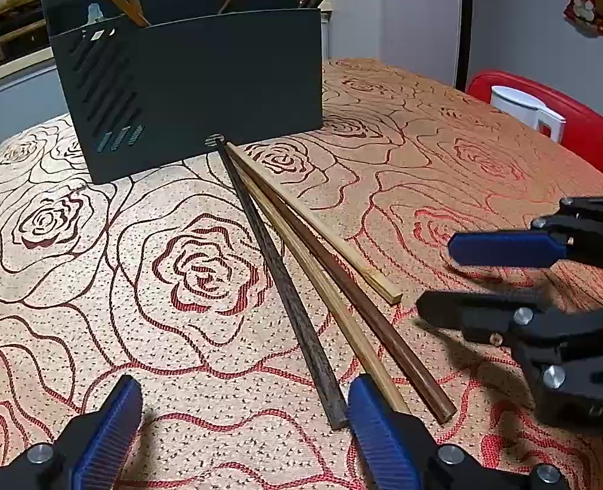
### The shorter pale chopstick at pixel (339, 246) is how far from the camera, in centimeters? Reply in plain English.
The shorter pale chopstick at pixel (339, 246) sits about 18.9 cm away.

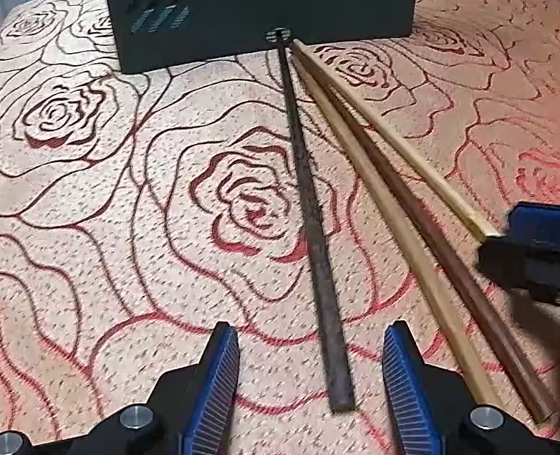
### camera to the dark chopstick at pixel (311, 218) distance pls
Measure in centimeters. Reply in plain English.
It's 16.3 cm away.

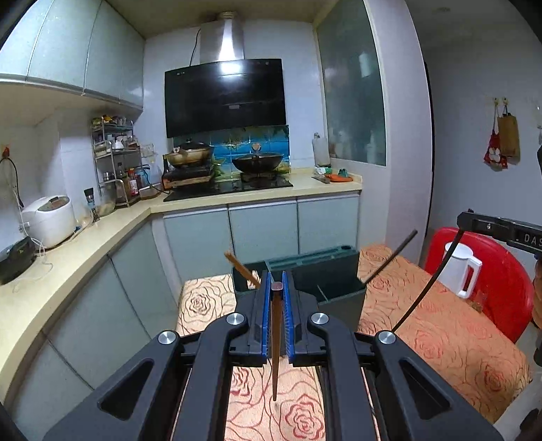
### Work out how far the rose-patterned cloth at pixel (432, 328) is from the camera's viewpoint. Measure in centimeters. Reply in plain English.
Maybe 31.1 cm.

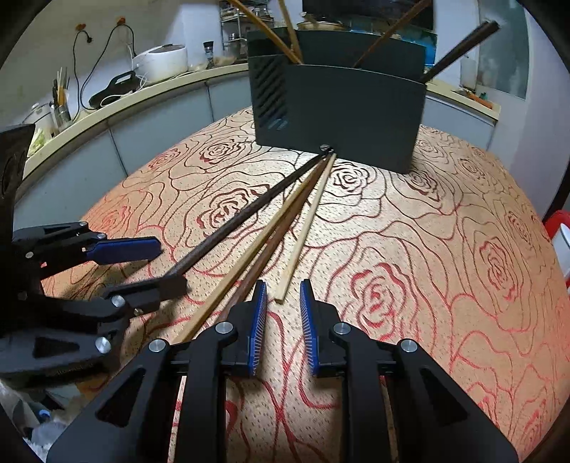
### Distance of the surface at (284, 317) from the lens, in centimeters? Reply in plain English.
11.9 cm, roughly.

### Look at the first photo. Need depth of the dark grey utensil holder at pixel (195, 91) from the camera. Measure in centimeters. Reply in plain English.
Roughly 25.3 cm from the viewpoint.

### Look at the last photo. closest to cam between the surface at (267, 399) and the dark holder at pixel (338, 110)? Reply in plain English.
The surface at (267, 399) is closer.

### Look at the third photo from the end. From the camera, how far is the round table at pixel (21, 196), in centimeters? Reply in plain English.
Roughly 18.0 cm.

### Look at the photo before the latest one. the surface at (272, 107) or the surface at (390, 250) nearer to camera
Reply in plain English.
It looks like the surface at (390, 250) is nearer.

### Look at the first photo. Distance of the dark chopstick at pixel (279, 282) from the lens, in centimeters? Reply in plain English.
The camera is 17.0 cm from the dark chopstick at pixel (279, 282).

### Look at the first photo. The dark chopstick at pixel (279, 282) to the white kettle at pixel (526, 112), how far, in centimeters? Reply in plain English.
Roughly 73.5 cm.

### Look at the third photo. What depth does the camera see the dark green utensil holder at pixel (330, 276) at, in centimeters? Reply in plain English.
34.0 cm from the camera.

